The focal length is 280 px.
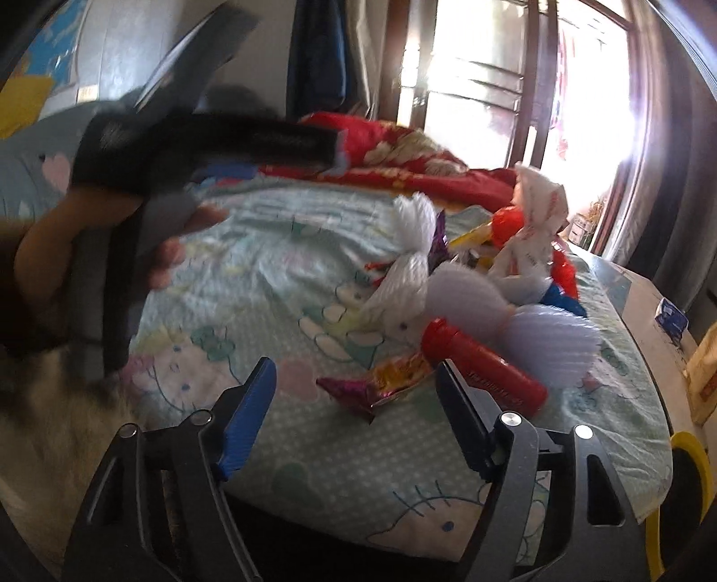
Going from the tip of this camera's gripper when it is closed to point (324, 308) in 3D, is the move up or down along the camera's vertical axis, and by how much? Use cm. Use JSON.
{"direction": "up", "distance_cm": 2.5}

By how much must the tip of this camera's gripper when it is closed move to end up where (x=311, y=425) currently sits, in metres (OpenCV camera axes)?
(-0.027, 0.039, 0.014)

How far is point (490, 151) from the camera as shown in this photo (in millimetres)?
1408

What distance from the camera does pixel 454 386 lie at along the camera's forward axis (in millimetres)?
91

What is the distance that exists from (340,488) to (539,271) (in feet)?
0.691

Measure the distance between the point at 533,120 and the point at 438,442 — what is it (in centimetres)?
183.9

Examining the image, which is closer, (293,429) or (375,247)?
(293,429)

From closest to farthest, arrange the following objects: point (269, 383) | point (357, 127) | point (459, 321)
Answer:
point (269, 383)
point (459, 321)
point (357, 127)

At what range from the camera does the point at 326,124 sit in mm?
561

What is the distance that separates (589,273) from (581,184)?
245.4 centimetres

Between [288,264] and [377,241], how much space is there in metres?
0.120

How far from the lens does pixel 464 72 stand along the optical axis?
3.750 ft

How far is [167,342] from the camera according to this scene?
17.6cm

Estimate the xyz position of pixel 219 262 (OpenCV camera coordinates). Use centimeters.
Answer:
(-15.1, -3.6, 27.7)

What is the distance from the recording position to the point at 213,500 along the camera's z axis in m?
0.040

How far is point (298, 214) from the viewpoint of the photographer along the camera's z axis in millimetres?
396

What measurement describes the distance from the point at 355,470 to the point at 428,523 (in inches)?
1.95

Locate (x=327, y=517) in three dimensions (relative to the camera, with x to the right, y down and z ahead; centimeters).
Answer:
(-1.4, 10.9, 10.1)

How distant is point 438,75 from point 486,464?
182.6cm

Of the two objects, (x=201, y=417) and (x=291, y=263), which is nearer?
(x=201, y=417)

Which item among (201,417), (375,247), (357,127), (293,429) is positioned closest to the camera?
(201,417)

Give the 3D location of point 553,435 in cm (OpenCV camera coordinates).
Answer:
(6.5, 4.6, 6.4)

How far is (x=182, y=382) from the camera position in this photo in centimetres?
15.1

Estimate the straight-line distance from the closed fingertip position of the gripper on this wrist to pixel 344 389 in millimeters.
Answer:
13

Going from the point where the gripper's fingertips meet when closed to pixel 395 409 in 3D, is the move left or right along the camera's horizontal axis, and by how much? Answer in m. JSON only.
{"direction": "right", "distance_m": 0.023}

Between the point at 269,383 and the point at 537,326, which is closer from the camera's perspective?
the point at 269,383

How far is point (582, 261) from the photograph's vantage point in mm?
365
